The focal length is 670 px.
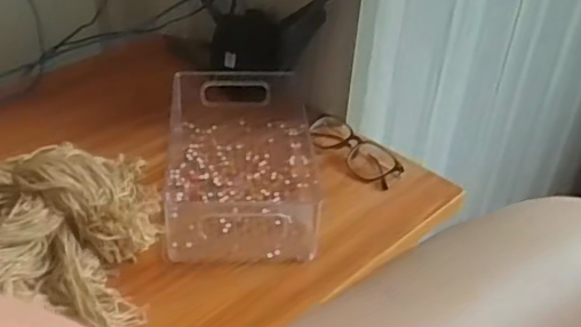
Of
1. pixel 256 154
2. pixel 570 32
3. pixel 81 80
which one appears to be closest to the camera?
pixel 256 154

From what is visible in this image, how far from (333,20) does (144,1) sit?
0.374 metres

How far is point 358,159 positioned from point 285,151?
0.288ft

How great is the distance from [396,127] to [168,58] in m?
0.356

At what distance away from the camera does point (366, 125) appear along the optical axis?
0.934 metres

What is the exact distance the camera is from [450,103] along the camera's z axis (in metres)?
1.112

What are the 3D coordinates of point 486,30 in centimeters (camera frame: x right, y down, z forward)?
(30.5, -20.8, 106.8)

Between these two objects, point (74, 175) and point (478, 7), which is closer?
point (74, 175)

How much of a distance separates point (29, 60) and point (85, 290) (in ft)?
1.750

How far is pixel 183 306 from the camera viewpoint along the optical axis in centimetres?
61.6

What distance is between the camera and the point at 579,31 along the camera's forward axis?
1345mm

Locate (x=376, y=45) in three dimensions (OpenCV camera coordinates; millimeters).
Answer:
(108, -149, 853)

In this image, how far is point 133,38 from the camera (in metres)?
0.982

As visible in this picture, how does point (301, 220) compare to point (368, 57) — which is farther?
point (368, 57)

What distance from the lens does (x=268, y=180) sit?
0.754m

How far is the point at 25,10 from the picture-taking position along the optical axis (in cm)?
98.7

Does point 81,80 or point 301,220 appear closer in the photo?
point 301,220

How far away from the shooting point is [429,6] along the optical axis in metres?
0.906

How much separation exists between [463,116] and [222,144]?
53.5 centimetres

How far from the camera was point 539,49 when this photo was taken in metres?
1.238

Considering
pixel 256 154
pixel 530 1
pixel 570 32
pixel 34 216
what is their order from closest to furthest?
pixel 34 216, pixel 256 154, pixel 530 1, pixel 570 32

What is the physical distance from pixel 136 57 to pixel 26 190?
43.5 cm

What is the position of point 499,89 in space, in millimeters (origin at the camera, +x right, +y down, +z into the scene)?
(369, -131, 1215)
